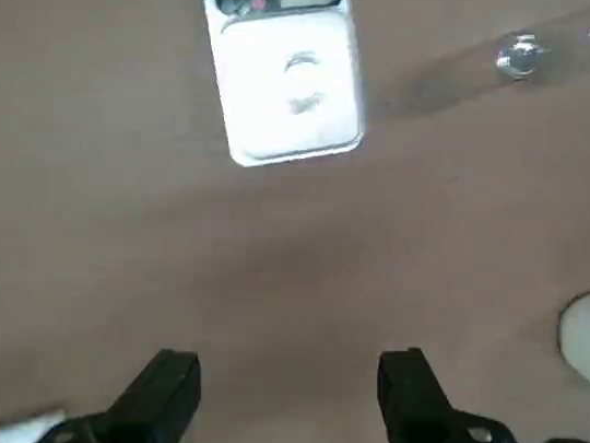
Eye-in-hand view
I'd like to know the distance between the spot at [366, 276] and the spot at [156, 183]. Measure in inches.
That's roughly 11.0 inches.
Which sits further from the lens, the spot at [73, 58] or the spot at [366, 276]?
That's the spot at [366, 276].
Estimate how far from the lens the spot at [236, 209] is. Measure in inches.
Approximately 19.8 inches.
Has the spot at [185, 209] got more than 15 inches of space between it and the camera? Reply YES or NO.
YES
